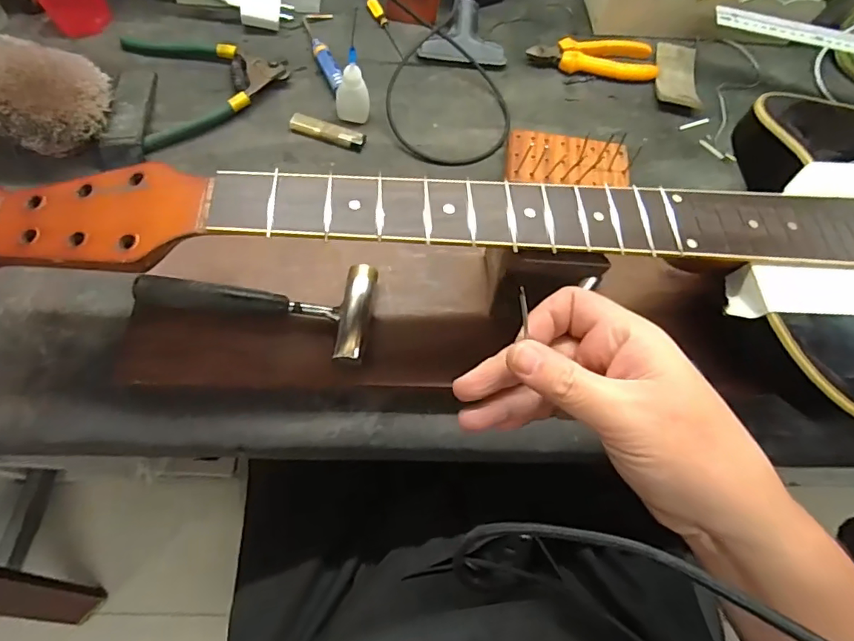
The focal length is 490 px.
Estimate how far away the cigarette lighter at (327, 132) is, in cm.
51.4
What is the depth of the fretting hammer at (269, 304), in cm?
38.6
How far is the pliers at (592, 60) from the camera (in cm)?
60.1
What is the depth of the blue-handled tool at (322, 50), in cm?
57.0
